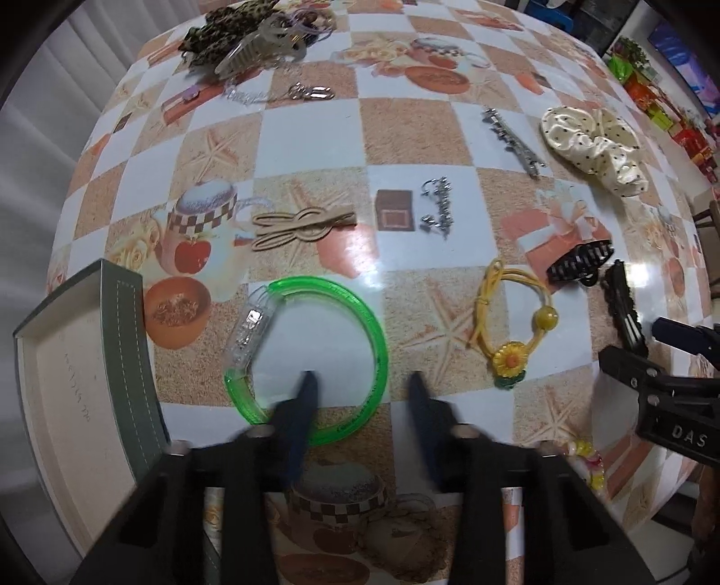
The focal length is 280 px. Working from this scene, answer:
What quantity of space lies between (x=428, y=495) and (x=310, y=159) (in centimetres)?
19.6

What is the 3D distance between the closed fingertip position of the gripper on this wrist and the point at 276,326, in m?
0.049

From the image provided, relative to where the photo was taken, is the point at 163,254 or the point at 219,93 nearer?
the point at 163,254

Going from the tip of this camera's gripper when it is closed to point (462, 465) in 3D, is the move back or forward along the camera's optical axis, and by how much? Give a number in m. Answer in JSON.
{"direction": "back", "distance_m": 0.067}

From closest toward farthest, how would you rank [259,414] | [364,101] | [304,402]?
[304,402], [259,414], [364,101]

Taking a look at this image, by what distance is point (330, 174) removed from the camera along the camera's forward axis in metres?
0.143

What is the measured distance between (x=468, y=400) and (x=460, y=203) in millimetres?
105

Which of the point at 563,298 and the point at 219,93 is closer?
the point at 563,298

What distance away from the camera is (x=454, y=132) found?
14.9 centimetres

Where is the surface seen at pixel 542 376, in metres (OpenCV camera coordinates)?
(0.099, 0.038, 0.127)

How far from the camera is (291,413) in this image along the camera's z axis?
3.34 inches

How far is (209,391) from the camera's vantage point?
126 millimetres

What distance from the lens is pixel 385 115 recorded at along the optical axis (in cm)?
15.0

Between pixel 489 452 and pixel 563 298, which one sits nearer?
pixel 489 452

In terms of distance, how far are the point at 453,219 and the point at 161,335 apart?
17.6cm

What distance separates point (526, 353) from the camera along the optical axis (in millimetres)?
120

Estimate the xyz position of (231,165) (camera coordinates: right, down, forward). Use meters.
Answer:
(-0.082, -0.089, 0.145)

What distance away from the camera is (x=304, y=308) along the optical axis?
0.132m

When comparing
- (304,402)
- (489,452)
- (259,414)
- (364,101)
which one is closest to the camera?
(489,452)

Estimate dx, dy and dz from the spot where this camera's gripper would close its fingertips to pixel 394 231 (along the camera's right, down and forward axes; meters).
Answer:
(0.017, -0.074, 0.007)

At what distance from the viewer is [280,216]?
0.452 feet

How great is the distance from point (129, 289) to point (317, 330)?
117 mm

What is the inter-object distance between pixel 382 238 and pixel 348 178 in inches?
1.62

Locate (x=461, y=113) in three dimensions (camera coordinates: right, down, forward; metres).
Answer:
(0.070, -0.137, 0.152)

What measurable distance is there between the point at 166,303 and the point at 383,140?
6.34 inches

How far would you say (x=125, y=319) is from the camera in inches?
4.44

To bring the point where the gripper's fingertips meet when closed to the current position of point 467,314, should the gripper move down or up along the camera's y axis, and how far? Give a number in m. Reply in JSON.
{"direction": "up", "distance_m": 0.031}
